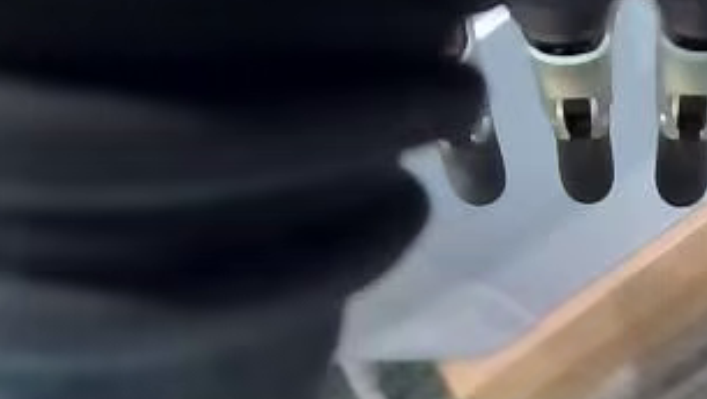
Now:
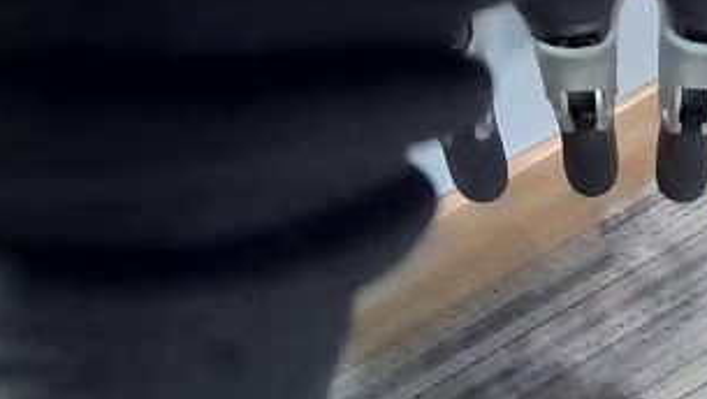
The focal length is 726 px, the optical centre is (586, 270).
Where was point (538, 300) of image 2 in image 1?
out of view
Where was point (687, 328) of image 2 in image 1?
out of view
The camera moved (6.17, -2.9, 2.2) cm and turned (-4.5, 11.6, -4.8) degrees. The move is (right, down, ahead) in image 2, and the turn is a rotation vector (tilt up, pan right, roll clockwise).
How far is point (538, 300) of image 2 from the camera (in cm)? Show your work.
Match in image 1: out of view, so can't triangulate
Estimated depth ~ 60.2 cm
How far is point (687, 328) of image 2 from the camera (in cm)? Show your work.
Match in image 1: out of view, so can't triangulate
Estimated depth ~ 59.4 cm
